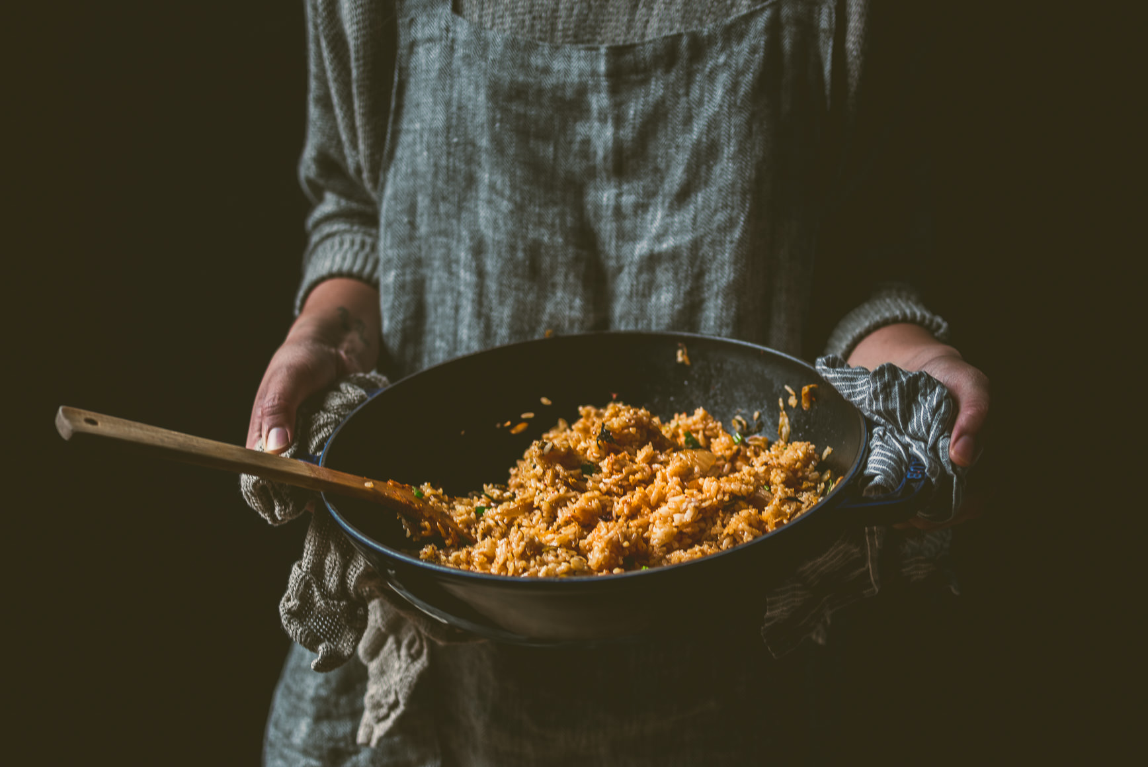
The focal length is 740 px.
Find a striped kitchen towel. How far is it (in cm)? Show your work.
Pixel: (887, 463)
Endpoints: (819, 642), (929, 376)
Apparent size = sqrt((929 - 819)**2 + (642 - 376)**2) = 288 px
Actual size ~ 16.9 cm
Depth = focal length * actual size / apparent size = 740 * 16.9 / 288 = 43.4 cm
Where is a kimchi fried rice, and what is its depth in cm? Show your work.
Pixel: (629, 495)
Endpoints: (422, 529), (826, 471)
Apparent size = sqrt((826 - 422)**2 + (529 - 471)**2) = 408 px
Actual size ~ 24.7 cm
Depth = focal length * actual size / apparent size = 740 * 24.7 / 408 = 44.8 cm
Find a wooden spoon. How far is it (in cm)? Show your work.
Pixel: (260, 468)
Endpoints: (56, 415), (473, 537)
Apparent size = sqrt((473 - 56)**2 + (537 - 415)**2) = 434 px
Actual size ~ 21.2 cm
Depth = focal length * actual size / apparent size = 740 * 21.2 / 434 = 36.1 cm
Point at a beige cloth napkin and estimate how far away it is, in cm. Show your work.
Pixel: (347, 580)
Endpoints: (302, 407), (388, 728)
Apparent size = sqrt((388 - 302)**2 + (728 - 407)**2) = 332 px
Actual size ~ 20.4 cm
Depth = focal length * actual size / apparent size = 740 * 20.4 / 332 = 45.5 cm
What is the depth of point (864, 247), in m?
0.59
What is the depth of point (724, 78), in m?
0.52
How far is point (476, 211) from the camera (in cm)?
57.2
